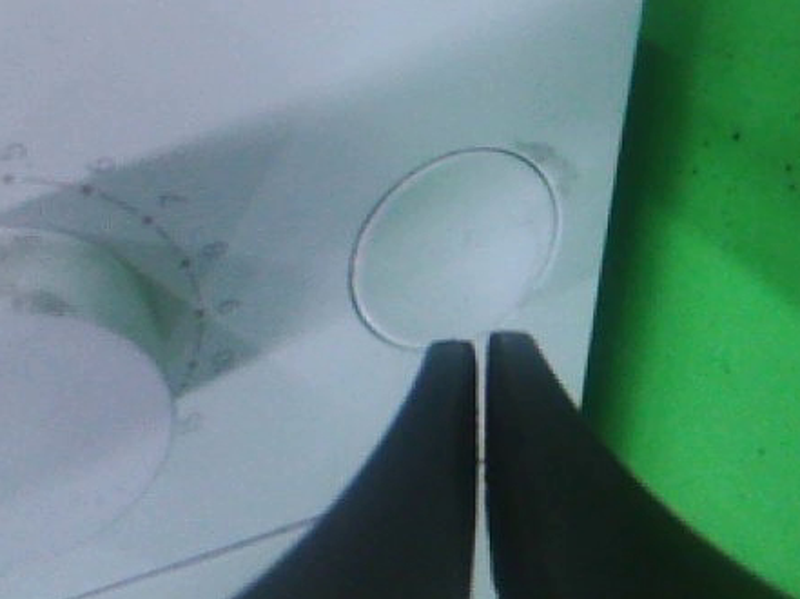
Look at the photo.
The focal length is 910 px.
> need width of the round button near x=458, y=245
It's about 0.035 m across.
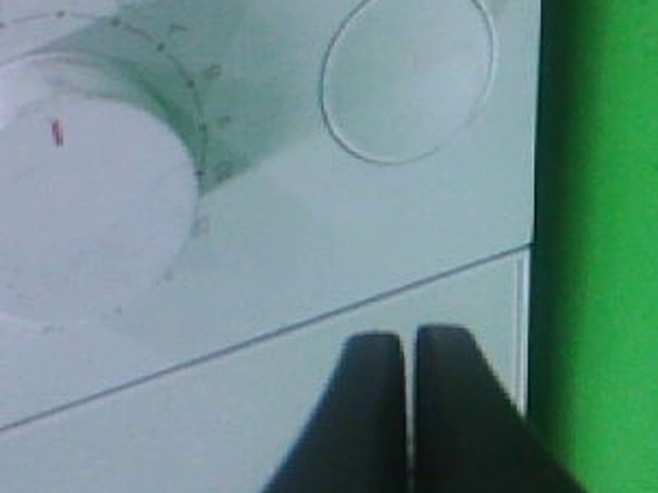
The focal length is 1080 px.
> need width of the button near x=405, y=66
It's about 0.035 m across.
